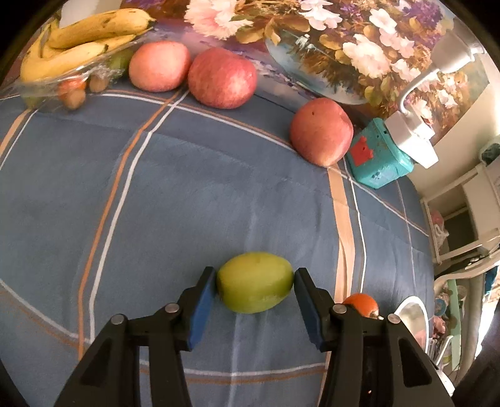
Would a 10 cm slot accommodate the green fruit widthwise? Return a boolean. true
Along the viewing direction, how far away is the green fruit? 10.0 cm
